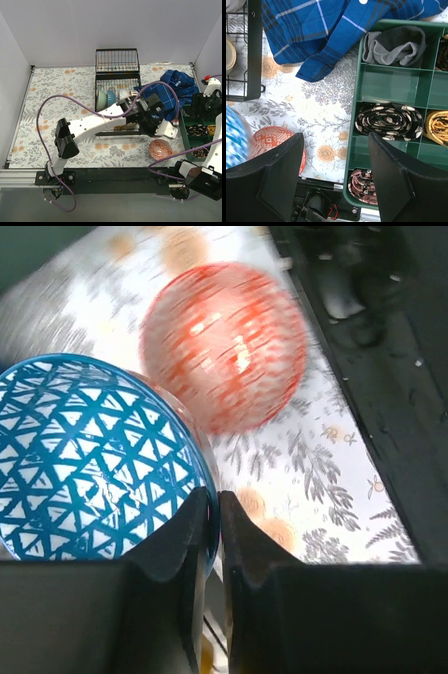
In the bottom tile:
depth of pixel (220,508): 125 mm
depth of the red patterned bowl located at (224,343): 275 mm
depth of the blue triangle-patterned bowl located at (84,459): 178 mm
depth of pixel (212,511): 133 mm
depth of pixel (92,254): 307 mm
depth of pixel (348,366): 306 mm
